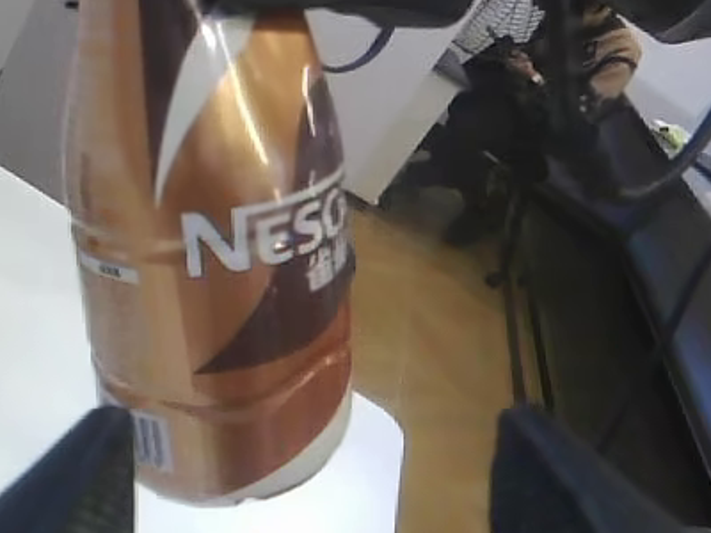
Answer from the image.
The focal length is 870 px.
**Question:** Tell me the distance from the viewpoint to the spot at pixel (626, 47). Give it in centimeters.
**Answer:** 287.7 cm

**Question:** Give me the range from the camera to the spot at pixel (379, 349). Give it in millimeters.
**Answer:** 2257 mm

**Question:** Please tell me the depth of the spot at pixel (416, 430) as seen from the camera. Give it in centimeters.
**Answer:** 206.7 cm

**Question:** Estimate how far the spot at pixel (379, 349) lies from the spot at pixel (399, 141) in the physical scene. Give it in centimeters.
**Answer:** 83.2 cm

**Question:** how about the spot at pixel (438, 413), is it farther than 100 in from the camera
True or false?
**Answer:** false

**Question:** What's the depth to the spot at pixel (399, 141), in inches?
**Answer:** 110.7 in

